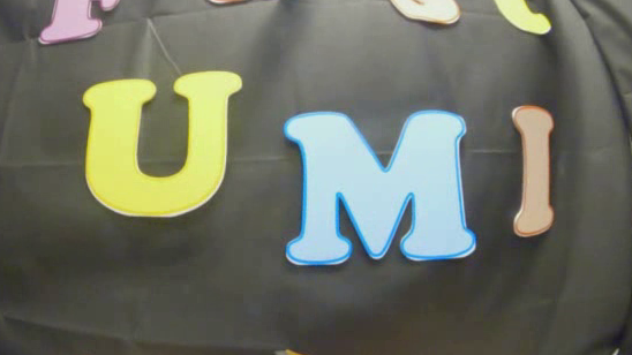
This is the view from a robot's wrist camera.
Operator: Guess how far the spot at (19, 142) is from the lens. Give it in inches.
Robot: around 26.7 in
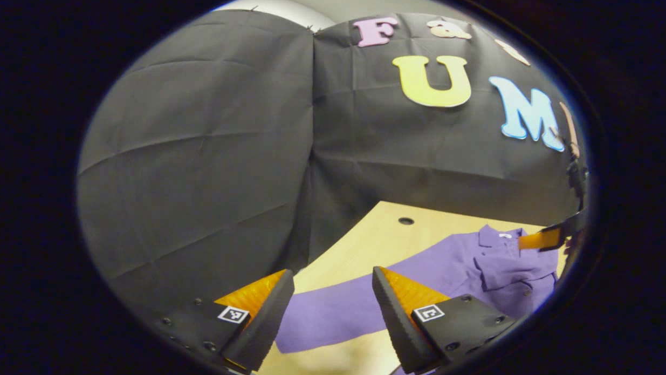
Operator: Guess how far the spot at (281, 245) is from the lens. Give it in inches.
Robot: around 35.4 in
